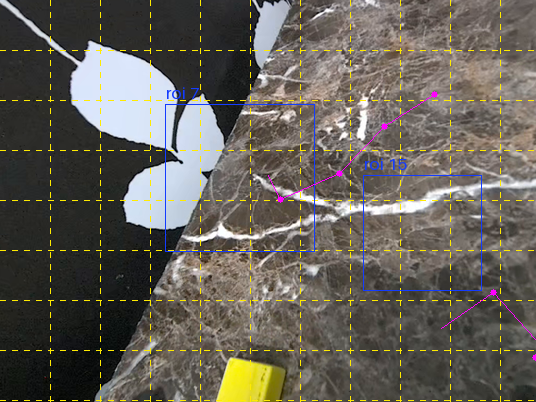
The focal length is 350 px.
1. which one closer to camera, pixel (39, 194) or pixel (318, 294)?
pixel (318, 294)
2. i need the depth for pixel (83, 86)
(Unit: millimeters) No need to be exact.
304 mm
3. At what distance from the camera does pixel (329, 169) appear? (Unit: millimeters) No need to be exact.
236 mm
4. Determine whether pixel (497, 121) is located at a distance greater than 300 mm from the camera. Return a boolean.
false
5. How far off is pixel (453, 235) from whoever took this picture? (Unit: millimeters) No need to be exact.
162 mm
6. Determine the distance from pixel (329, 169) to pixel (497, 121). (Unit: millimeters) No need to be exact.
107 mm
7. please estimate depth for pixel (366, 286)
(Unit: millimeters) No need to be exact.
178 mm
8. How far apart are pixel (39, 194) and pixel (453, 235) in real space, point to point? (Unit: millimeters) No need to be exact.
281 mm
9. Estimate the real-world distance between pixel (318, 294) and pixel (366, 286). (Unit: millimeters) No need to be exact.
29 mm
